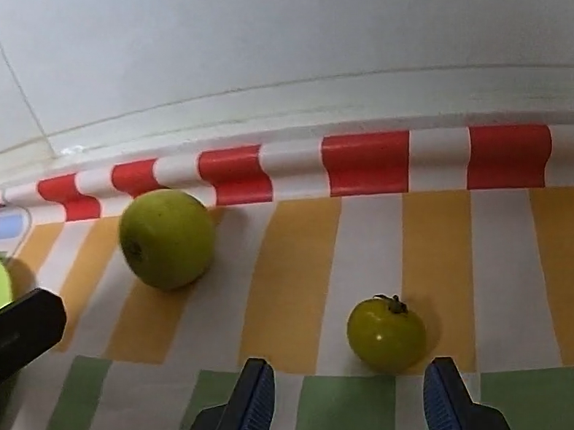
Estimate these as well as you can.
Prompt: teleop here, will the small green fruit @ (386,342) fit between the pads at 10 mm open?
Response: no

